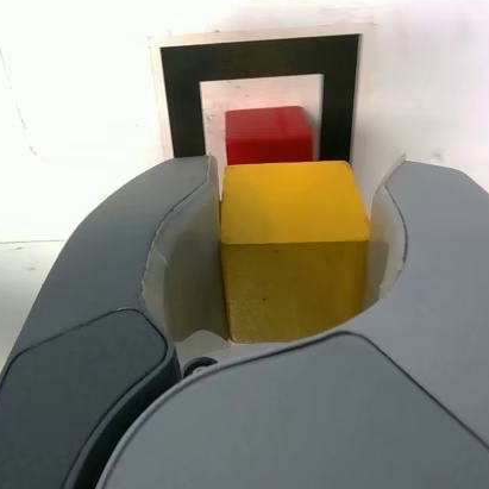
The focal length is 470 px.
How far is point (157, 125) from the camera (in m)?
0.248
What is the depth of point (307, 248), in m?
0.115
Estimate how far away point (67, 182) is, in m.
0.265
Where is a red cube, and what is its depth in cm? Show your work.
Pixel: (269, 136)
Edges: (225, 137), (313, 133)
Size in pixels = √((313 − 225)² + (137 − 133)²) = 88 px
Actual size ≈ 4.0 cm
Distance = focal length × actual size / size in pixels = 470 × 4.0 / 88 = 21.4 cm
